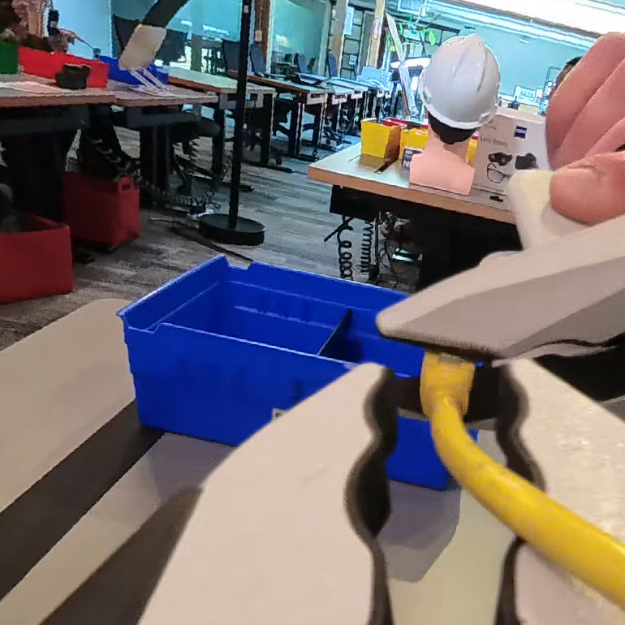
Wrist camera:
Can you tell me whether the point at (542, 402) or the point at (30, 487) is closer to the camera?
the point at (542, 402)
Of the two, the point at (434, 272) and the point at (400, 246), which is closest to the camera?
the point at (434, 272)
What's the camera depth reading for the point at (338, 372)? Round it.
0.51 m
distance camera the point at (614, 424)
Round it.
0.10 m
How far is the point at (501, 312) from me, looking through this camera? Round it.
0.13 m
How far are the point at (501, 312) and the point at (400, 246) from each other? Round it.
4.01 m
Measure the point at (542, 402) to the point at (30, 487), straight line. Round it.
0.47 m
